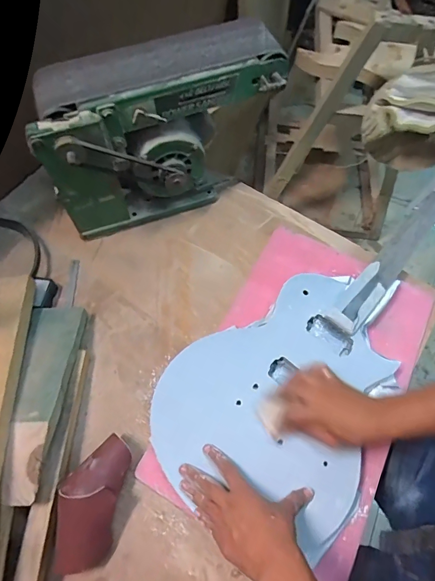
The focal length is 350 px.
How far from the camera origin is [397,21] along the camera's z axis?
0.825m

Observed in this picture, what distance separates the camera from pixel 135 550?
19.73 inches

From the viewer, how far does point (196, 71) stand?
0.551 metres

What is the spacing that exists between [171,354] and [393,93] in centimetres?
77.2

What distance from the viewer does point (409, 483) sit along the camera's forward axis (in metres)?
0.512

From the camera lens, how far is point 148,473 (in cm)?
54.4

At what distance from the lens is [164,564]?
49.7cm

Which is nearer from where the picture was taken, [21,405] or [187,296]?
[21,405]

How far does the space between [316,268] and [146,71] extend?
455 mm

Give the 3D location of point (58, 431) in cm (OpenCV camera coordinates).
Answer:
(-24.2, 21.5, 53.4)

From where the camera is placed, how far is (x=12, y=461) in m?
0.482

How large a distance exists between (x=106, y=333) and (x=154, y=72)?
0.439 metres

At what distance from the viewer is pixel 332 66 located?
3.540ft

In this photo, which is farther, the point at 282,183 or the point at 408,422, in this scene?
the point at 282,183

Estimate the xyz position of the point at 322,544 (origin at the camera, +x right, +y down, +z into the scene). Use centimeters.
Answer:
(14.1, 34.2, 47.1)

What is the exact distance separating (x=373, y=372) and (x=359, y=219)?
3.832 feet

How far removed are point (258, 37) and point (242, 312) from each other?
468 millimetres

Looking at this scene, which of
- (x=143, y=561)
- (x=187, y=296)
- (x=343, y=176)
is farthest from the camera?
(x=343, y=176)

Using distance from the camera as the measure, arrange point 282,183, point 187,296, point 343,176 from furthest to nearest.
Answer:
point 343,176 > point 282,183 > point 187,296

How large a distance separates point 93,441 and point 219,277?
367mm

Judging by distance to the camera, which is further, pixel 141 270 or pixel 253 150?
pixel 253 150

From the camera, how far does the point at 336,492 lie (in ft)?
1.604

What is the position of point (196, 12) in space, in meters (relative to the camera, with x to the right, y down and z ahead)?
(-0.087, -1.174, 1.479)
